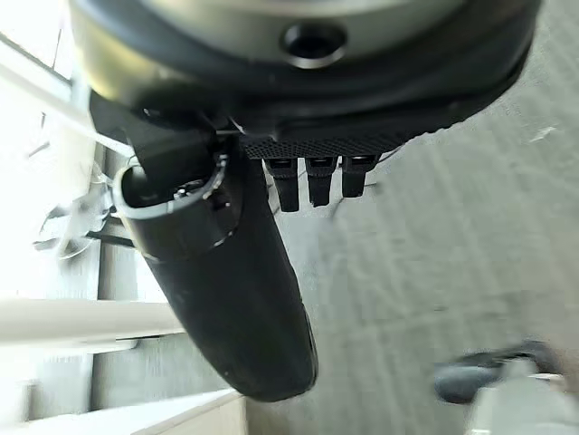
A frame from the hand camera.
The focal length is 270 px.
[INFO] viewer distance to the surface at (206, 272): 3 inches
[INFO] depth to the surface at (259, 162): 3 inches
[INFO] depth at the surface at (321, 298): 27 inches
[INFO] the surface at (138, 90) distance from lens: 2 inches
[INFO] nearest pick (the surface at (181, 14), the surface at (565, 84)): the surface at (181, 14)
